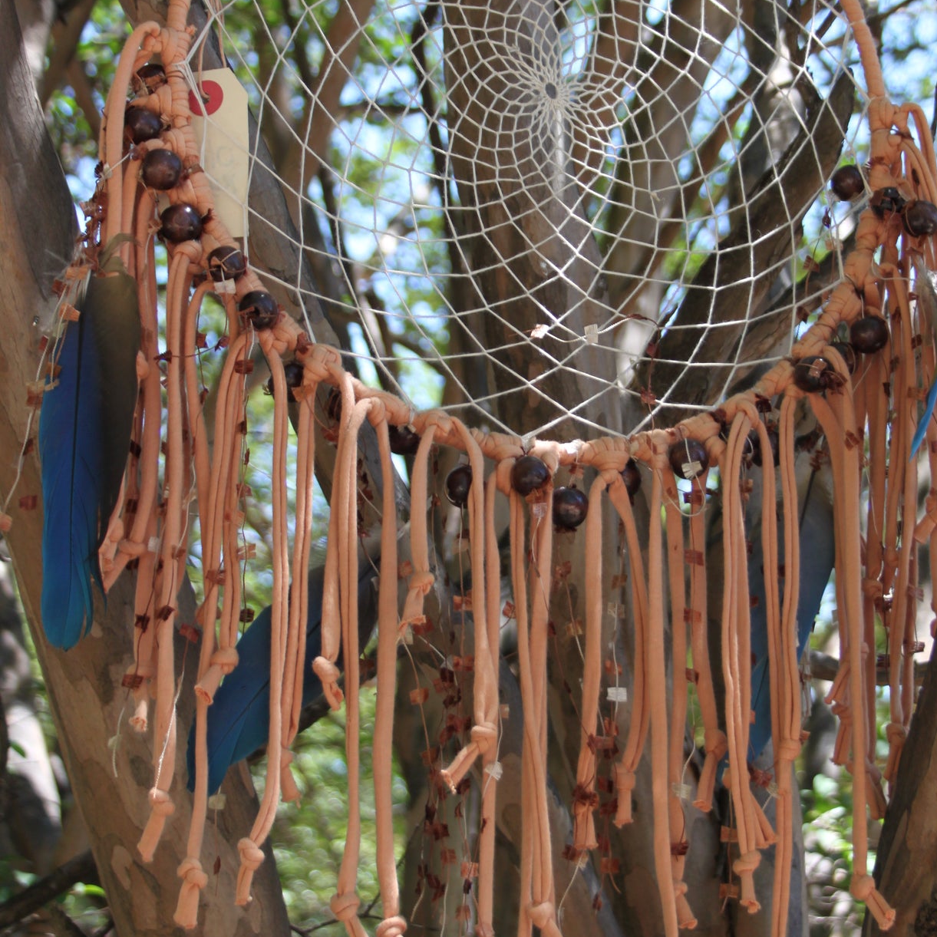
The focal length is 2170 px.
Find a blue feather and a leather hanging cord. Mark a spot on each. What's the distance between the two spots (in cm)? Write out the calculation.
Blue feather: pixel (85, 447), depth ~ 86.6 cm
Leather hanging cord: pixel (661, 773), depth ~ 89.9 cm
Difference across the image ~ 26.9 cm
Depth difference = 89.9 - 86.6 = 3.3 cm
Total distance = sqrt(difference across the image**2 + depth difference**2) = sqrt(26.9**2 + 3.3**2) = 27.1 cm
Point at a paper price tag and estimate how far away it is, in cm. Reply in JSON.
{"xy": [225, 144], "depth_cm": 92.7}
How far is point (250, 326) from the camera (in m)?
0.897
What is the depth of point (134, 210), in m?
0.890
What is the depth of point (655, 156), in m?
1.423
